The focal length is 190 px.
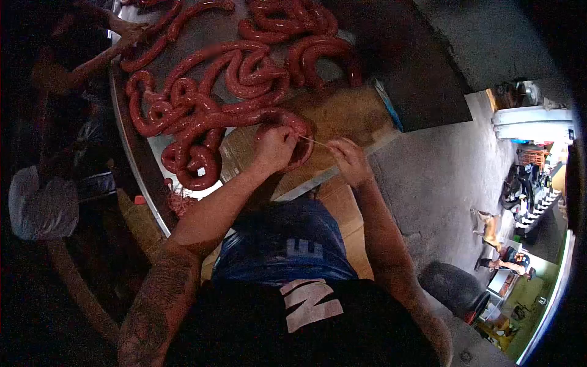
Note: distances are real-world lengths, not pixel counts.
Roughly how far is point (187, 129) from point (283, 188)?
1.055 feet

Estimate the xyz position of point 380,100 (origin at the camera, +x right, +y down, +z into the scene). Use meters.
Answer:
(0.292, -0.296, 0.542)

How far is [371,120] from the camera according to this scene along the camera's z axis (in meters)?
0.541

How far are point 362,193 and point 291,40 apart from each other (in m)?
0.529

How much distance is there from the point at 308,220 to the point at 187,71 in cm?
61.5

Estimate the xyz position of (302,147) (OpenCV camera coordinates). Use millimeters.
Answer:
(22, -102, 475)

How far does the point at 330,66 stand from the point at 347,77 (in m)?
0.064

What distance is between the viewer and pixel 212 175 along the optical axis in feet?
1.639

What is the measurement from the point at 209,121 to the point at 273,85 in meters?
0.210

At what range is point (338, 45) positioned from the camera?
1.614 ft

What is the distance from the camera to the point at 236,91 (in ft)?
1.552

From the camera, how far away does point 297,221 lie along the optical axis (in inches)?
20.70

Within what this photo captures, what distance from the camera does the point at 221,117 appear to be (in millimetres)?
470

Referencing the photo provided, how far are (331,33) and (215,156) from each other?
1.887ft

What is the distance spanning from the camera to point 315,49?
1.594 feet

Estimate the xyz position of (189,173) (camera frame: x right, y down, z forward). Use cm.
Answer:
(-29.7, -4.0, 47.5)

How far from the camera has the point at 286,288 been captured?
0.233 m

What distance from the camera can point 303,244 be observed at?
32.5cm
